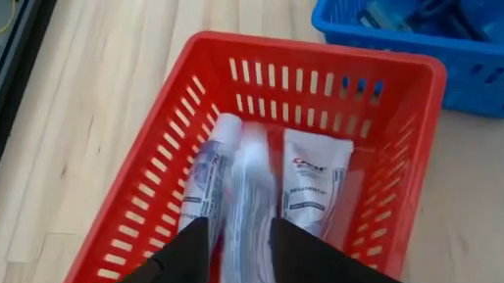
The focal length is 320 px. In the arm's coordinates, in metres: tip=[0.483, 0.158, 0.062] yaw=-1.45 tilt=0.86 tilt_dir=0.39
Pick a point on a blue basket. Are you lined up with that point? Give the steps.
Blue basket: pixel (484, 68)
Where the gripper would land if lowered straight down: (261, 259)
Offset right in the image ~ 0.097 m
Offset up in the image ~ 0.063 m
Image right, in the arm's axes = (cos(yaw), sin(yaw)) = (cos(-1.45), sin(-1.45)) = (0.121, -0.993)
Image up, in the arm's axes = (-sin(yaw), cos(yaw)) = (0.993, 0.121)
Move = offset right * image right + offset up * image up = 0.097 * (0.121, -0.993) + 0.063 * (0.993, 0.121) = (0.074, -0.089) m
New position = tip + move = (0.483, 0.158) + (0.074, -0.089) = (0.557, 0.069) m
Length of the move = sqrt(0.074**2 + (-0.089)**2) = 0.116 m
Lined up (within 0.02 m)? 0.116 >= 0.02, so no
